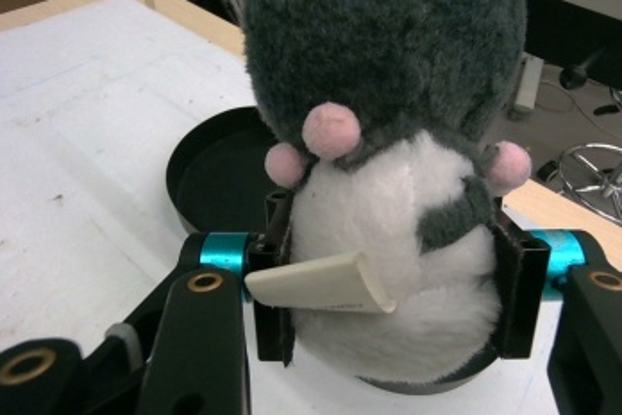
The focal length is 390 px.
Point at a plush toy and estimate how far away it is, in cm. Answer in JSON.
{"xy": [383, 61], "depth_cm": 7.1}
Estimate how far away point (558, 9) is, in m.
0.164
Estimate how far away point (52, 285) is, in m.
0.273
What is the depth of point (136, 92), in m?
0.417
